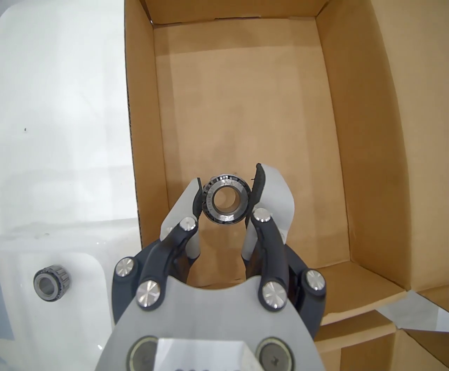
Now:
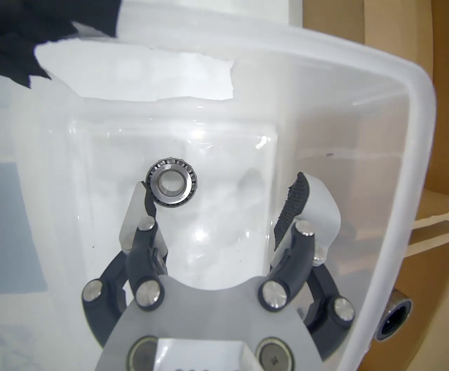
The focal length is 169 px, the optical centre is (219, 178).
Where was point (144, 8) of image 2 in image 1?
out of view
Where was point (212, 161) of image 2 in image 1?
[104, 256]
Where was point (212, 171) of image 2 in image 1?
[105, 264]
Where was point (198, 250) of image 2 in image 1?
[104, 326]
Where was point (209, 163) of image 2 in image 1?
[102, 258]
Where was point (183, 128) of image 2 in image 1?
[82, 234]
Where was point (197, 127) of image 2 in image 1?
[91, 233]
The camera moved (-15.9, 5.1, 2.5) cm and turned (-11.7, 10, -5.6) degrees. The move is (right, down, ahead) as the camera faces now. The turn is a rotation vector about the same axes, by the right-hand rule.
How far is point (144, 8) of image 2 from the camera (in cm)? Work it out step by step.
In image 1: out of view, so can't triangulate
Depth by eye ≈ 3.8 cm
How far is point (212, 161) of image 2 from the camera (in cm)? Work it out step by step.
In image 1: (104, 256)
Lens distortion: small
Without the rotation = (104, 256) rotated by (11.7, -10, 5.6) degrees = (59, 212)
Parallax in x = 59 − 212 = -153 px
Pixels from centre = 59 − 219 = -160 px
Depth = (focal length × move right − pixels from centre × move ahead) / parallax = (169 × (-15.9) − (-160) × 2.5) / (-153) = (-2687.1 − (-400)) / (-153) = -2287.1 / (-153) = 14.9 cm
